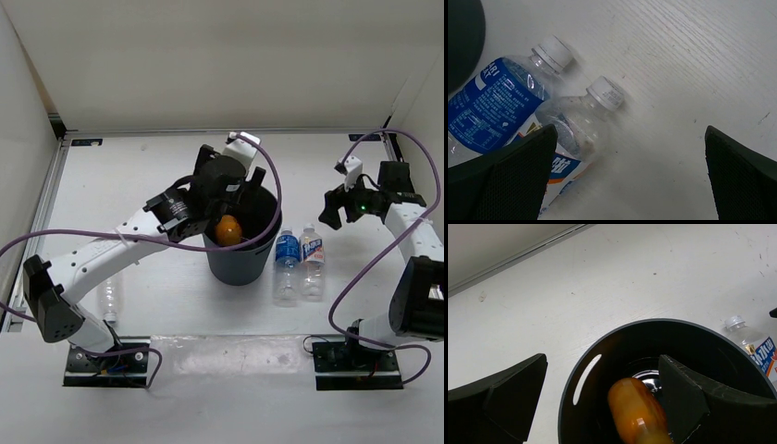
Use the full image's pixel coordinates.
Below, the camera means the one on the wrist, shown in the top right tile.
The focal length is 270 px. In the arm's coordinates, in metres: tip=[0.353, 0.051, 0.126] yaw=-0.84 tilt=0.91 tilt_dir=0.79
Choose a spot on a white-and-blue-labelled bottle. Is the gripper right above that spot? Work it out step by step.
White-and-blue-labelled bottle: pixel (576, 121)
Where the gripper would land: (643, 121)
Offset right in the image ≈ -0.049 m
Offset up in the image ≈ 0.002 m
Image right, in the arm's axes = (cos(yaw), sin(yaw)) = (cos(-0.84), sin(-0.84)) = (0.667, -0.745)
Image up, in the arm's axes = (-sin(yaw), cos(yaw)) = (0.745, 0.667)
Move = offset right × image right + offset up × image up = -0.049 × (0.667, -0.745) + 0.002 × (0.745, 0.667) = (-0.031, 0.038) m
Target = tip + move = (0.353, 0.051) + (-0.031, 0.038) = (0.322, 0.089) m
Distance to move = √((-0.031)² + 0.038²) = 0.049 m
Lined up (within 0.02 m)? 0.049 ≥ 0.02, so no
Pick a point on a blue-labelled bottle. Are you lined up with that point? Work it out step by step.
Blue-labelled bottle: pixel (491, 101)
Where the gripper would land: (643, 121)
Offset right in the image ≈ -0.117 m
Offset up in the image ≈ 0.018 m
Image right, in the arm's axes = (cos(yaw), sin(yaw)) = (cos(-0.84), sin(-0.84)) = (0.667, -0.745)
Image up, in the arm's axes = (-sin(yaw), cos(yaw)) = (0.745, 0.667)
Move = offset right × image right + offset up × image up = -0.117 × (0.667, -0.745) + 0.018 × (0.745, 0.667) = (-0.065, 0.099) m
Target = tip + move = (0.353, 0.051) + (-0.065, 0.099) = (0.288, 0.150) m
Distance to move = √((-0.065)² + 0.099²) = 0.118 m
Lined up (within 0.02 m)? 0.118 ≥ 0.02, so no
